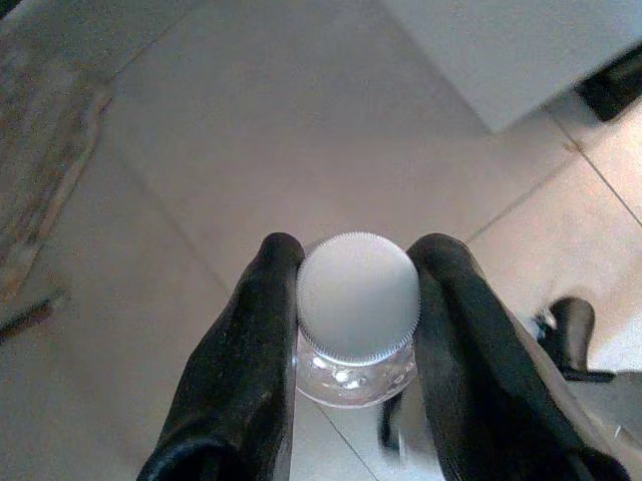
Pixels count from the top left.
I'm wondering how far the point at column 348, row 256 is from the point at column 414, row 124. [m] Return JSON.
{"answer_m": 0.621}
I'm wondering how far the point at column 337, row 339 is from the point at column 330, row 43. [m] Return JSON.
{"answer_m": 0.688}
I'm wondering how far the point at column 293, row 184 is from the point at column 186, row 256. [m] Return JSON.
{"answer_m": 0.219}
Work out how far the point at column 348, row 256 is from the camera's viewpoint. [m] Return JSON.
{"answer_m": 0.089}
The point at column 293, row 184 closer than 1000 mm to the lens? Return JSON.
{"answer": true}
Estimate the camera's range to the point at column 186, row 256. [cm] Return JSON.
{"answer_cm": 69.4}
